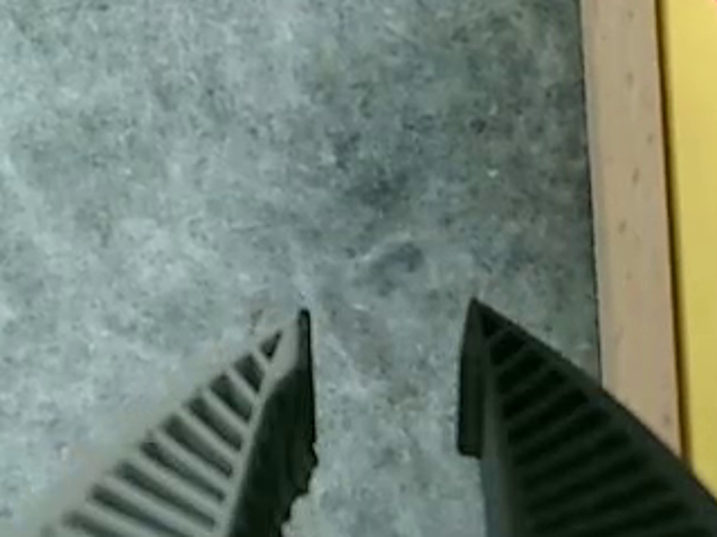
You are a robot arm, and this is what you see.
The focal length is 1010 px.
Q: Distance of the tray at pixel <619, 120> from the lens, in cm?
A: Maybe 15.4 cm.
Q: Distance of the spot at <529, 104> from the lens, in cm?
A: Maybe 16.2 cm.
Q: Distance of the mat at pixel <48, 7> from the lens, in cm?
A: Maybe 16.4 cm.
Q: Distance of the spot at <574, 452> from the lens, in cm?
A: Maybe 10.3 cm.
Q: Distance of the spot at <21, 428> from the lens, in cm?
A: Maybe 16.9 cm.
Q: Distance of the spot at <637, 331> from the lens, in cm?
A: Maybe 15.6 cm.
